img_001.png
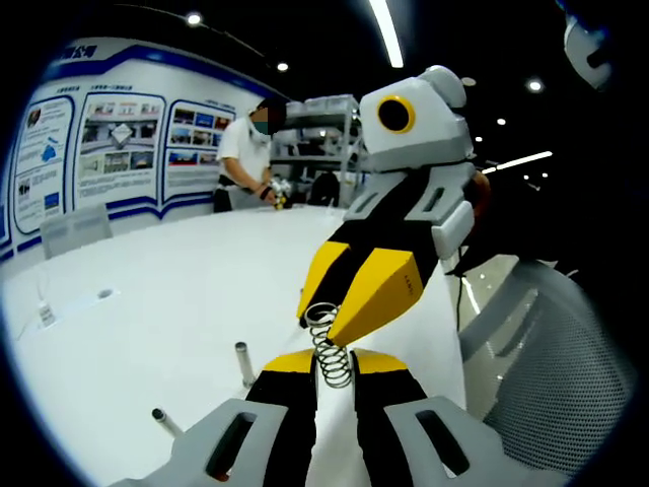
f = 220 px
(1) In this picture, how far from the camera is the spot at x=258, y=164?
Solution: 5 feet
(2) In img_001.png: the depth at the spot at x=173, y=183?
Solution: 6 feet
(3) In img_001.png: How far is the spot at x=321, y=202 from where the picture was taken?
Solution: 8 feet
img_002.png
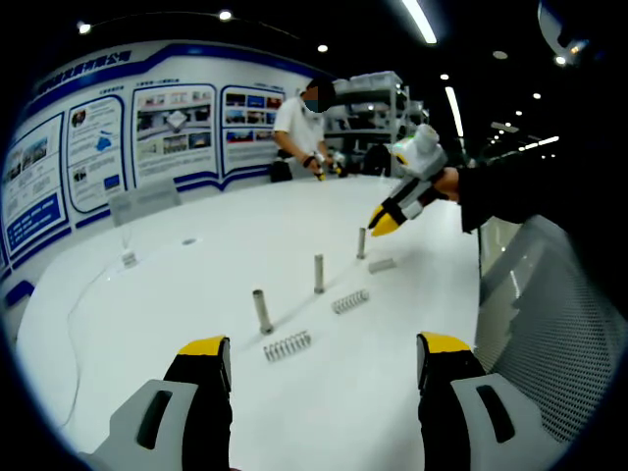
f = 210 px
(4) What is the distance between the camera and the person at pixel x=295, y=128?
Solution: 4 feet
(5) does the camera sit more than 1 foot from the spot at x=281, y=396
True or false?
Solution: False
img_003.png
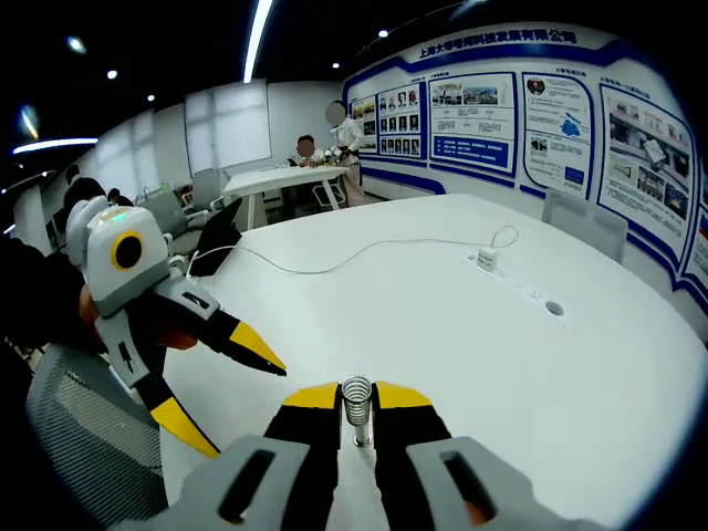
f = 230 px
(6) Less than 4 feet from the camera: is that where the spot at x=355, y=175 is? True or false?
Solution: False
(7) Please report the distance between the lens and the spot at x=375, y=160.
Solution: 12 feet
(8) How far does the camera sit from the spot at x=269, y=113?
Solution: 11 feet
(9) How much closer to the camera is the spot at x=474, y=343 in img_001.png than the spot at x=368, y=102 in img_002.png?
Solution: 7 feet
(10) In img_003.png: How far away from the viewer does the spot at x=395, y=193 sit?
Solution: 11 feet
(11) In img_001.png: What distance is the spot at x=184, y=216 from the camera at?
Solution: 7 feet
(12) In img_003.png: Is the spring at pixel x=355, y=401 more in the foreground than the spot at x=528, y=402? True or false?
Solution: True
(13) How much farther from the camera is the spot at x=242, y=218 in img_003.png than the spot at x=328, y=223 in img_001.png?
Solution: 5 feet
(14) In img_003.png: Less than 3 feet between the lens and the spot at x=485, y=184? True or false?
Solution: False
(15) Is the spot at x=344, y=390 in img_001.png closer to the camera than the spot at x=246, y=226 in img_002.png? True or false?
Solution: True
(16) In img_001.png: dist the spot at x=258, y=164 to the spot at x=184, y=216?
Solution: 4 feet
